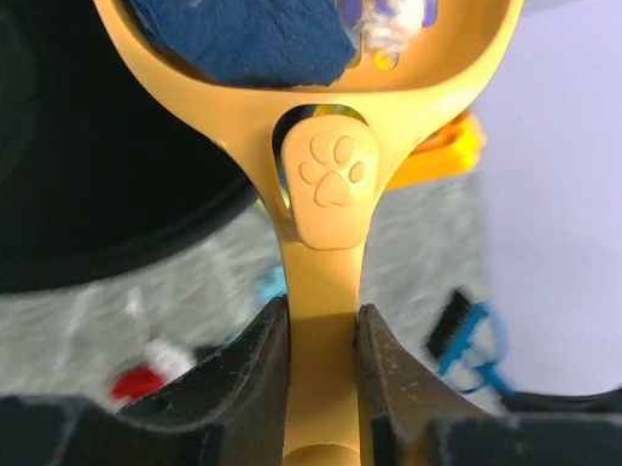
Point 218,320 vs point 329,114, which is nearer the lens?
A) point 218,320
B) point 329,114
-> B
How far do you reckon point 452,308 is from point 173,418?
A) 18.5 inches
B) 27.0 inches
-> A
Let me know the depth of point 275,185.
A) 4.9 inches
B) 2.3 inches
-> A
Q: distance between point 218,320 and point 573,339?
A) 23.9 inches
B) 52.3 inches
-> A
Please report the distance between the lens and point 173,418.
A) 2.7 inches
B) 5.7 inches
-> A
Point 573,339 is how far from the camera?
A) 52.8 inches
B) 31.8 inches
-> B
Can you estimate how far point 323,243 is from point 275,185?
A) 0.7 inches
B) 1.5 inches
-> A
